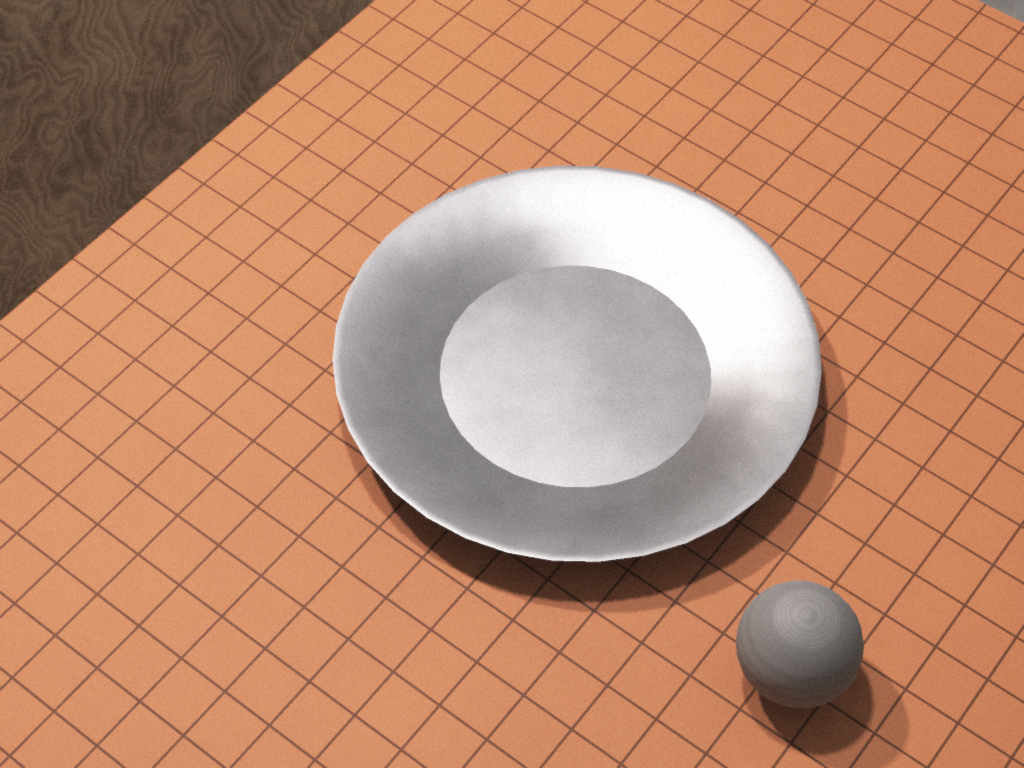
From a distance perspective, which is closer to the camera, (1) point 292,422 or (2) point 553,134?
(1) point 292,422

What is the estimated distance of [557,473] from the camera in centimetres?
66.9

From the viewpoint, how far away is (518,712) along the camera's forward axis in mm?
619

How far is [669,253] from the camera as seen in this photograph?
72.1 cm

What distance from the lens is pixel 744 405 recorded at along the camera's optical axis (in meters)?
0.68

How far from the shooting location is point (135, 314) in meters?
0.72

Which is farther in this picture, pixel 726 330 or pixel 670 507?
pixel 726 330

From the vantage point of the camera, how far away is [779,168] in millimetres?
761

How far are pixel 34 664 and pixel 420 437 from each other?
0.16 metres

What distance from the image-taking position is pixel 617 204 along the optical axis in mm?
730

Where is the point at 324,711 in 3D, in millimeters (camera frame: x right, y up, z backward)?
(-64, -112, -619)

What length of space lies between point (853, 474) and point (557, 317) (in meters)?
0.13

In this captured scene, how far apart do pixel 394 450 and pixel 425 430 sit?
0.02m

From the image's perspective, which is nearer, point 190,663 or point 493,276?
point 190,663

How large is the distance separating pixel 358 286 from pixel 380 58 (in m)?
0.14

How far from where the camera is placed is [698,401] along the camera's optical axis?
68.8 cm

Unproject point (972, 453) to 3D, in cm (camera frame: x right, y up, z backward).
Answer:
(17.4, -2.6, -67.9)
